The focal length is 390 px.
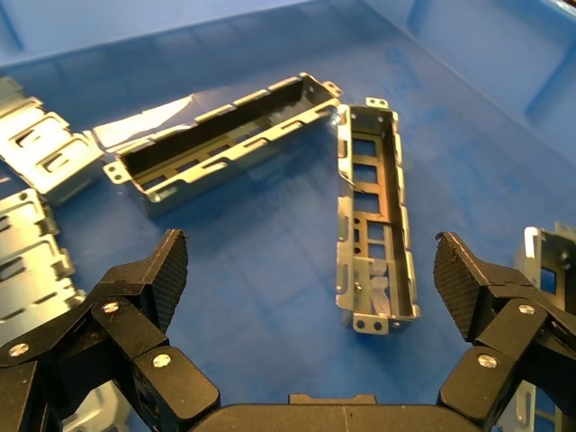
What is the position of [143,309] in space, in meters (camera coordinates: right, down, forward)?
(-0.040, 0.026, 0.109)

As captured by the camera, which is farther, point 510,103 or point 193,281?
point 510,103

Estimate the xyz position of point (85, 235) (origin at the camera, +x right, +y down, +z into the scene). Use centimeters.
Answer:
(-9.7, 0.9, 18.7)

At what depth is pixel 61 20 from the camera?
24.5cm

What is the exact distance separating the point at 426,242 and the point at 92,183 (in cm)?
17.8

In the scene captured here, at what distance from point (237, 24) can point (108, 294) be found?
25.7 centimetres

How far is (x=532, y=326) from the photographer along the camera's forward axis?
0.09m

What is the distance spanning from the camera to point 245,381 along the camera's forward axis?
161 mm

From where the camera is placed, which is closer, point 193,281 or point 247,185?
point 193,281

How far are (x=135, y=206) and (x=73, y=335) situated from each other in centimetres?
11.4

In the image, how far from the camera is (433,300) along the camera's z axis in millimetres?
192

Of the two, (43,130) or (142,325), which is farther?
(43,130)

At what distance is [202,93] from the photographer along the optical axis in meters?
0.26

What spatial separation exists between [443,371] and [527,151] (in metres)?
0.16

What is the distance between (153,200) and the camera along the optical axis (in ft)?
0.60

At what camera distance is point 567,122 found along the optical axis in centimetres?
24.4

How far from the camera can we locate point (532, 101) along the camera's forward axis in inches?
10.09

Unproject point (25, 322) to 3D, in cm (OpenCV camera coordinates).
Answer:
(-9.9, 4.0, 14.7)

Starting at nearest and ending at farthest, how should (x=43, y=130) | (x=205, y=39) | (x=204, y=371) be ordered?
(x=204, y=371) < (x=43, y=130) < (x=205, y=39)

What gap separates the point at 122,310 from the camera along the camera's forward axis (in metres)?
0.10

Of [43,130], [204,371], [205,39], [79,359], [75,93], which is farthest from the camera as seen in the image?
[205,39]

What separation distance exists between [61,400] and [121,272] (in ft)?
0.12

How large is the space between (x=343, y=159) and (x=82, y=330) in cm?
14.6
